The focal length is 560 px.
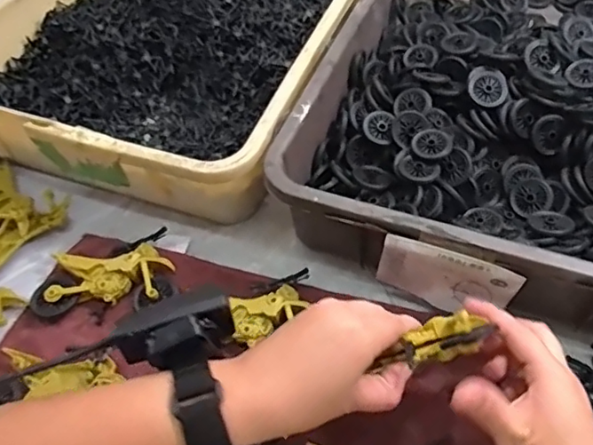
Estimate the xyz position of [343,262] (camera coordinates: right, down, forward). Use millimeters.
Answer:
(43, 35, 502)

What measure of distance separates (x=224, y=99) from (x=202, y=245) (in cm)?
18.1

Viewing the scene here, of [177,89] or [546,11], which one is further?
[546,11]

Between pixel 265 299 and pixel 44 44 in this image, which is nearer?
pixel 265 299

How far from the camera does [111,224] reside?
1.825ft

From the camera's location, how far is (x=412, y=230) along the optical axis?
0.41 m

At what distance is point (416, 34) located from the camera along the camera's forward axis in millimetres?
601

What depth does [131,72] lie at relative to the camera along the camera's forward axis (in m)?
0.64

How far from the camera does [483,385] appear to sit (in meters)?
0.31

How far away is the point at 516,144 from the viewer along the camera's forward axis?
1.689 feet

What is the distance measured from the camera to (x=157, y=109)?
628 mm

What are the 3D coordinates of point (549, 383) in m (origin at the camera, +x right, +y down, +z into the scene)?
(0.149, 0.095, 0.326)

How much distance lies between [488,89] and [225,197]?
0.27m

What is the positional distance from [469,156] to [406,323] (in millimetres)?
202

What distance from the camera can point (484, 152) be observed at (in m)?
0.51

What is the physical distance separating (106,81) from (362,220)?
1.229 feet

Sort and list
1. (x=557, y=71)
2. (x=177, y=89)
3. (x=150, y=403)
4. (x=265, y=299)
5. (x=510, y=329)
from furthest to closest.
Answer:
1. (x=177, y=89)
2. (x=557, y=71)
3. (x=265, y=299)
4. (x=510, y=329)
5. (x=150, y=403)

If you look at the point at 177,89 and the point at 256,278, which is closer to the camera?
the point at 256,278

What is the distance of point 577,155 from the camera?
1.625 feet

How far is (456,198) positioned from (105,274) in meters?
0.31

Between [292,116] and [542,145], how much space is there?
237 millimetres

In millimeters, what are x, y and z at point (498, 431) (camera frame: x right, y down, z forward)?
(116, 119, 319)

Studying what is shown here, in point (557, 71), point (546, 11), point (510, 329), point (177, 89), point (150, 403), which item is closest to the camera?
point (150, 403)
